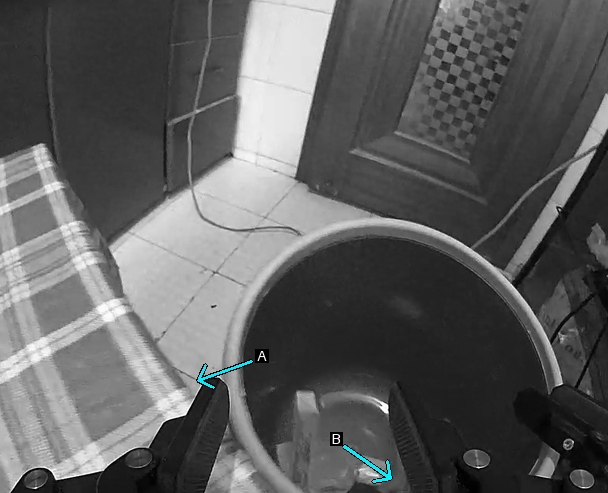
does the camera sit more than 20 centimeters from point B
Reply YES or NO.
YES.
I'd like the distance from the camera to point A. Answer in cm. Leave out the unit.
73.5
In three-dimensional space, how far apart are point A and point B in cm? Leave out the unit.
50.6
